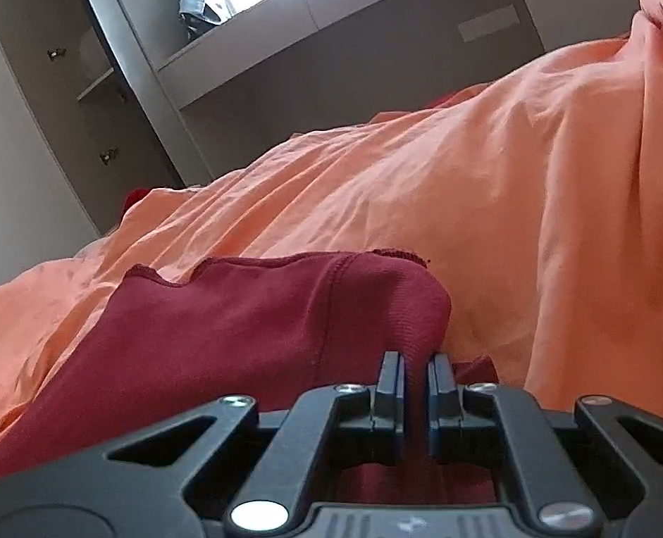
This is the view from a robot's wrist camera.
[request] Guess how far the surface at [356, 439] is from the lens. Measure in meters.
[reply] About 0.089 m.
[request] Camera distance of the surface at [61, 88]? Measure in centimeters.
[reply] Roughly 209.1 cm from the viewpoint.
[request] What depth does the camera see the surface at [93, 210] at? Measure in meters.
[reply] Somewhere near 2.181 m.
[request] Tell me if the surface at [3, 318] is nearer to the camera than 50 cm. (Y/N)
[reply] N.
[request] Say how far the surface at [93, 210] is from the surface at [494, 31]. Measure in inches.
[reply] 75.1 in or so.
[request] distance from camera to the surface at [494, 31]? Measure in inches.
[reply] I'd estimate 76.3 in.
